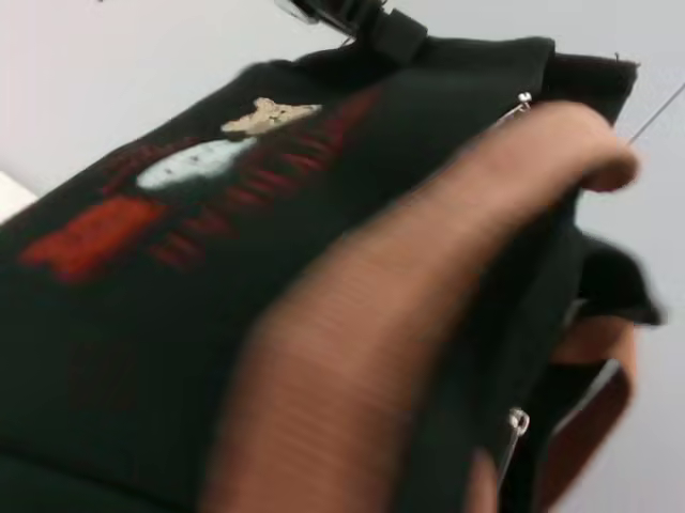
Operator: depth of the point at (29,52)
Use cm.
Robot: 68.3
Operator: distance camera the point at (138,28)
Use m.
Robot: 0.720
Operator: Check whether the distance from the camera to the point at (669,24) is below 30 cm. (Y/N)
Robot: N
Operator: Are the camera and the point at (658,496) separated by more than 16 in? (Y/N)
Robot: Y
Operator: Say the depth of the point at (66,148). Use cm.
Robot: 75.5
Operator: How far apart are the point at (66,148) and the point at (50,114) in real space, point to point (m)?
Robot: 0.043
